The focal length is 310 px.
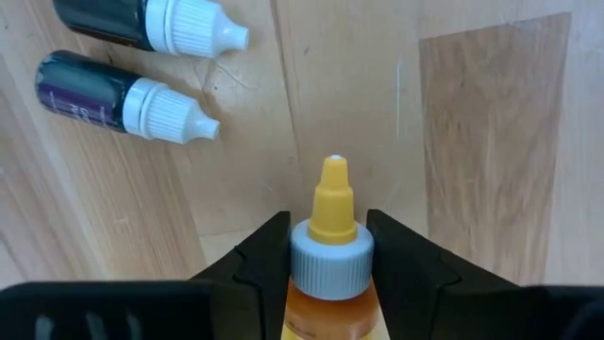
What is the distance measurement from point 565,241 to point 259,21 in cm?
14.2

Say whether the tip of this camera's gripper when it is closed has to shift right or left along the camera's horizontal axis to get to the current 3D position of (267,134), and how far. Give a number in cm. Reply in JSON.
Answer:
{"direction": "left", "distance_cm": 2.3}

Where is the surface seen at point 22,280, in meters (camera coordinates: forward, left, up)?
(0.125, 0.117, -0.044)

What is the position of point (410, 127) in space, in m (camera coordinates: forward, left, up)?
(0.105, -0.036, 0.015)

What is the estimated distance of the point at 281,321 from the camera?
0.278 ft

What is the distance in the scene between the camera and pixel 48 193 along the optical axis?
0.112 m

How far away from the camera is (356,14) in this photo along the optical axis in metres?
0.093

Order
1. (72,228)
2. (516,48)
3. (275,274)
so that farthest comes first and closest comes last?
(72,228), (516,48), (275,274)

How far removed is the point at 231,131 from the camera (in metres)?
0.105

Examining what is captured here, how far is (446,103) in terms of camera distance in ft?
0.334

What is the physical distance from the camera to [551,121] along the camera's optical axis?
0.341 ft

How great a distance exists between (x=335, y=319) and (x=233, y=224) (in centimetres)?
5.2

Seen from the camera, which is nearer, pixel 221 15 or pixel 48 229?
pixel 221 15

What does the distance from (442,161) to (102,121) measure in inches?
4.33

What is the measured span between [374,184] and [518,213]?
5.8 centimetres

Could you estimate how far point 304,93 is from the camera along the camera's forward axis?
0.101 m

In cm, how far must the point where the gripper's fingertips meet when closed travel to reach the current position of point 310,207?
1.1

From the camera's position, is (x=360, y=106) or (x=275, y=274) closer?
(x=275, y=274)

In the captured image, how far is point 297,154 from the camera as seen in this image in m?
0.108

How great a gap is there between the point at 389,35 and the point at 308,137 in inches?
1.62

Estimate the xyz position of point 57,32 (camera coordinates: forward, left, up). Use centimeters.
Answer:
(9.4, 7.7, 4.4)

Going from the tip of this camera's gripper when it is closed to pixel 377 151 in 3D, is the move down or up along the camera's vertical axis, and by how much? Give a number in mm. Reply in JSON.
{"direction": "up", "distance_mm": 26}

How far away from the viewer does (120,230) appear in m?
0.118

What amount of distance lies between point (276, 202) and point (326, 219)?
31 millimetres

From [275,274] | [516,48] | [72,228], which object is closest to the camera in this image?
[275,274]

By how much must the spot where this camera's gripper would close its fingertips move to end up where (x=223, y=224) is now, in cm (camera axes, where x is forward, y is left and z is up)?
(0.7, 4.1, -0.1)

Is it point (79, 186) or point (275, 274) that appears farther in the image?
point (79, 186)
